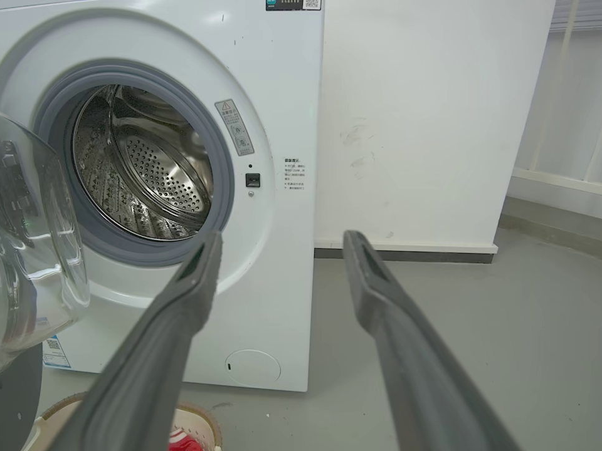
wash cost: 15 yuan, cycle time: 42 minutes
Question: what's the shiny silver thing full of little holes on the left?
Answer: a washing machine drum

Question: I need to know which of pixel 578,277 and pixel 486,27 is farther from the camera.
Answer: Pixel 578,277

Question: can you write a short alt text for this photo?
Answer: a gripper reaches toward an open front-loading washing machine on a grey floor.

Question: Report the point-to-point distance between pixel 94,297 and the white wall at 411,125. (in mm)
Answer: 969 mm

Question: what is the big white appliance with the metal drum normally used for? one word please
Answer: laundry

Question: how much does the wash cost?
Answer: the wash costs 15 yuan.

